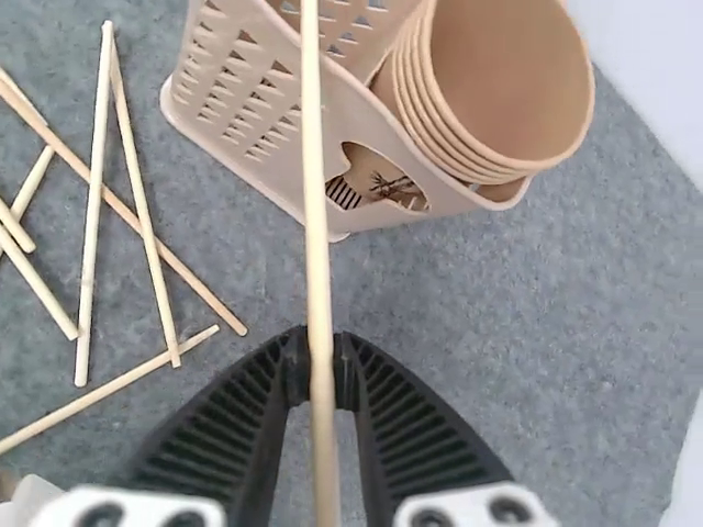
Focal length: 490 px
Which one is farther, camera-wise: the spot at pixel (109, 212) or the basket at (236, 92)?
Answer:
The spot at pixel (109, 212).
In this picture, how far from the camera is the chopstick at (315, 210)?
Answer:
141 mm.
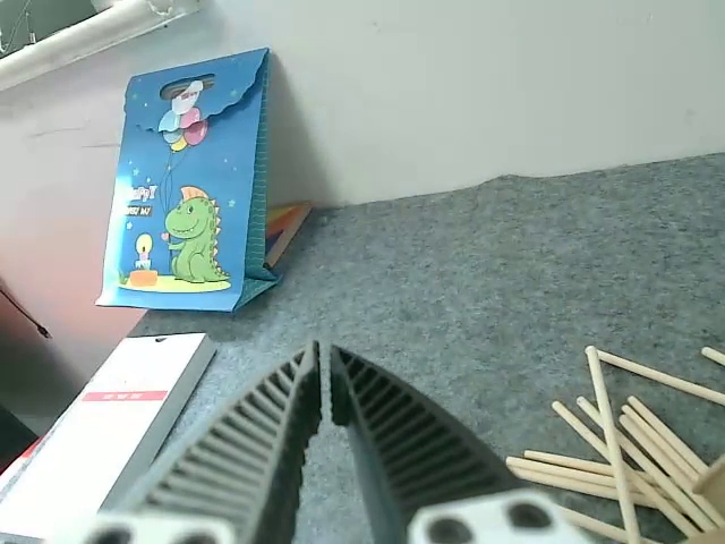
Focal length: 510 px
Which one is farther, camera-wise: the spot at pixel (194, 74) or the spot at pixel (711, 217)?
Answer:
The spot at pixel (194, 74).
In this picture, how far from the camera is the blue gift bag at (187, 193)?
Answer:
520 mm.
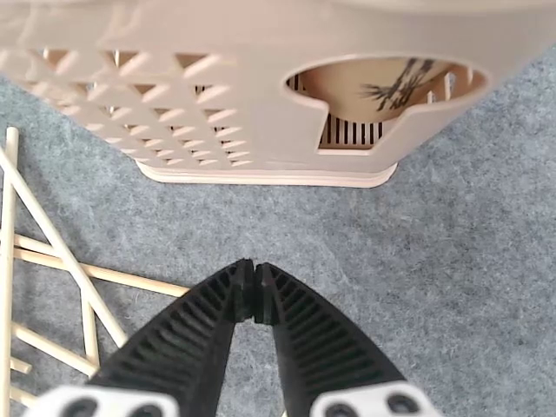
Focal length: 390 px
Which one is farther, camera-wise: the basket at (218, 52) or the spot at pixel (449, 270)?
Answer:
The spot at pixel (449, 270).
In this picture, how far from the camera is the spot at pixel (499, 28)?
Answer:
72 mm.
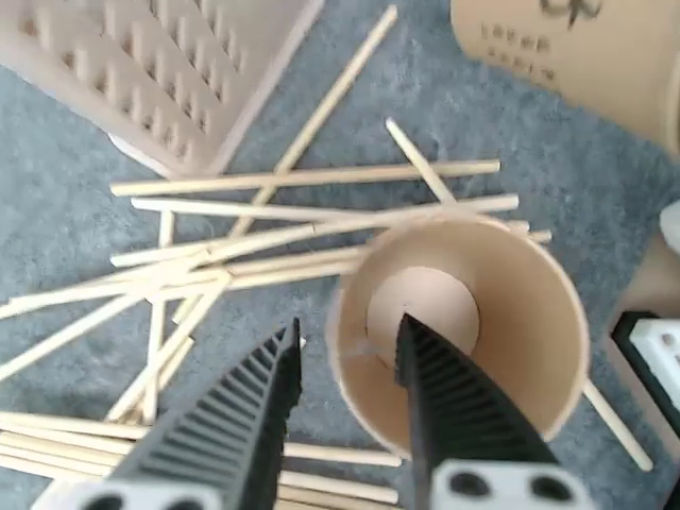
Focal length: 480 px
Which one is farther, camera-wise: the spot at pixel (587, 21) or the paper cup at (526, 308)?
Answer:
The paper cup at (526, 308).
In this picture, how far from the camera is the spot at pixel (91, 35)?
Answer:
144 mm.
